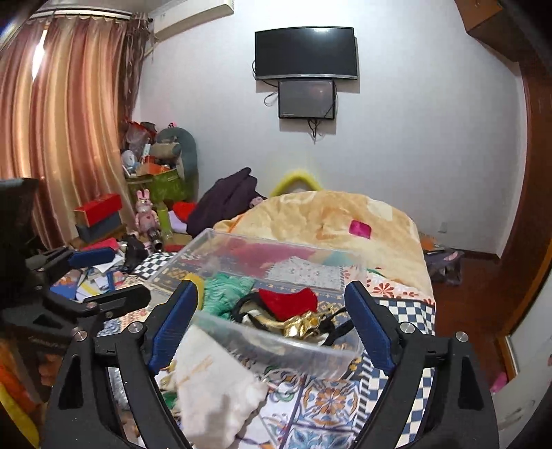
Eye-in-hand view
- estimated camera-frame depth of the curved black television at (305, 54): 42.6in
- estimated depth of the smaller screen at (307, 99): 48.8in
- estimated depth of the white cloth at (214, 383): 6.2in
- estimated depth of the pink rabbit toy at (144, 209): 40.0in
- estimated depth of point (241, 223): 32.4in
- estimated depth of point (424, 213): 54.0in
